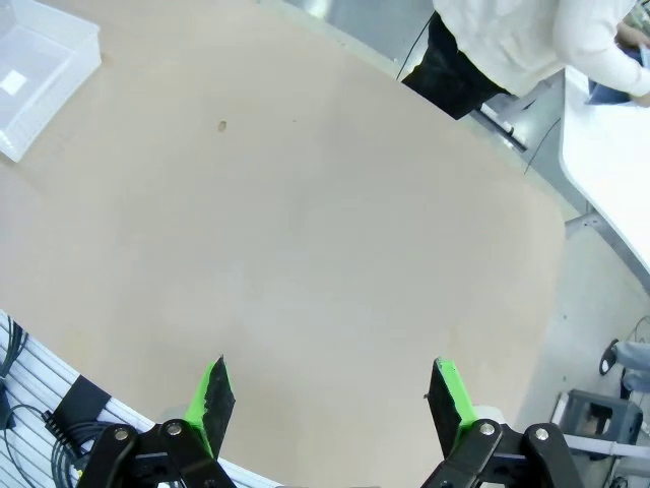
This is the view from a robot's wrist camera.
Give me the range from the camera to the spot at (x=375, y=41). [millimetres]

Roughly 1616 mm

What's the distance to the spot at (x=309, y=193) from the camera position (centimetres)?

Roughly 45.6 cm

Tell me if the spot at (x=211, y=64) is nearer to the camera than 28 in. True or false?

True

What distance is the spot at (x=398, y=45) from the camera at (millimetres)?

Roughly 1651 mm

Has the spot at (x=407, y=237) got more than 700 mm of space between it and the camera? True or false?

False

